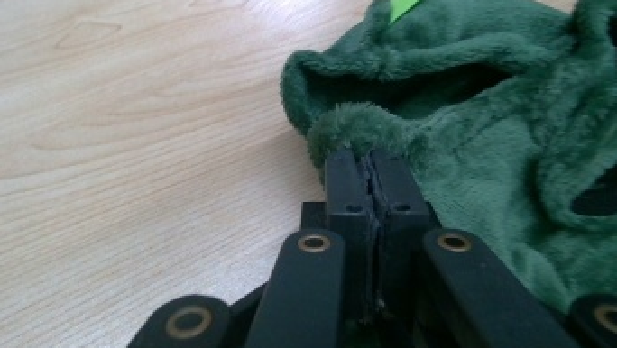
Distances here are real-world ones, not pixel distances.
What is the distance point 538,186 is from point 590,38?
0.057 m

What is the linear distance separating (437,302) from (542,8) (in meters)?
0.143

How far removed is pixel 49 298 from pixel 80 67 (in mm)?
106

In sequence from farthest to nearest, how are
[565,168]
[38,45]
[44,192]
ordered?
[38,45] > [44,192] > [565,168]

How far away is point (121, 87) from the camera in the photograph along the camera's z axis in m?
0.183

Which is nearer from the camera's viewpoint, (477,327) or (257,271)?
(477,327)

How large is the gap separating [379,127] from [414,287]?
4.3cm

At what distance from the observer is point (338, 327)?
0.175 ft

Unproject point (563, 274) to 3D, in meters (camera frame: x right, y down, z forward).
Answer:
(0.084, 0.033, 0.127)

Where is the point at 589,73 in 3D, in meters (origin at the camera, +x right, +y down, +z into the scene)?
(0.101, -0.036, 0.136)

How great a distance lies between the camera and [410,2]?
0.503 ft

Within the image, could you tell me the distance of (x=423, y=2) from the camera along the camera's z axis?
15.4 centimetres

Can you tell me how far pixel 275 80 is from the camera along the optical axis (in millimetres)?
193

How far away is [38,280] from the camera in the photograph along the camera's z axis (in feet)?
0.468

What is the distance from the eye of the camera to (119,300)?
14.2 centimetres

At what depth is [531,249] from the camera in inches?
5.03

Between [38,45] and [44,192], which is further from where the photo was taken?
[38,45]

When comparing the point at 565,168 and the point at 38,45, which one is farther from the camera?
the point at 38,45

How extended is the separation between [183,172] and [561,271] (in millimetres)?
146

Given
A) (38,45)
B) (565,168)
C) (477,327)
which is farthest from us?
(38,45)

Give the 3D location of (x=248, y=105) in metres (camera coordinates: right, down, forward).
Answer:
(-0.028, -0.032, 0.185)

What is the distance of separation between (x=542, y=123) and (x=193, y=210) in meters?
0.136

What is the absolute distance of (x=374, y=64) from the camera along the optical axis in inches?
4.87
